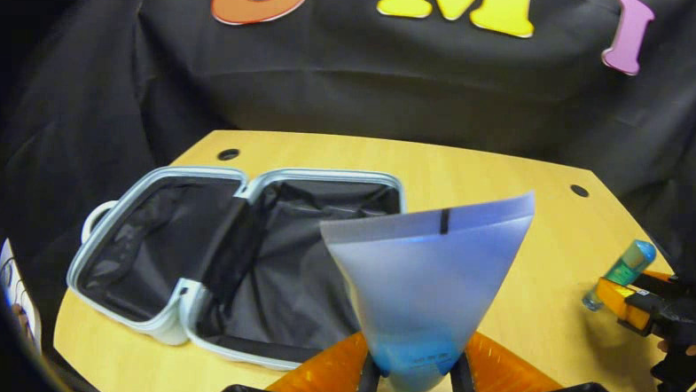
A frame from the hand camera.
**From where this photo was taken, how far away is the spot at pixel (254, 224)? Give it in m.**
Approximately 0.374 meters.

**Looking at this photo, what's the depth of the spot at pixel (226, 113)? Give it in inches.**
Approximately 27.6 inches.

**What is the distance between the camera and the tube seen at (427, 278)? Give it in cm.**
Approximately 6.1 centimeters.

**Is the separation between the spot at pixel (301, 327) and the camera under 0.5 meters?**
Yes.

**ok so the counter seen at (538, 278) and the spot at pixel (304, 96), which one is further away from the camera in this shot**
The spot at pixel (304, 96).

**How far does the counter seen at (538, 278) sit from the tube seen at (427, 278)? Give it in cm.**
Approximately 36.0 centimeters.

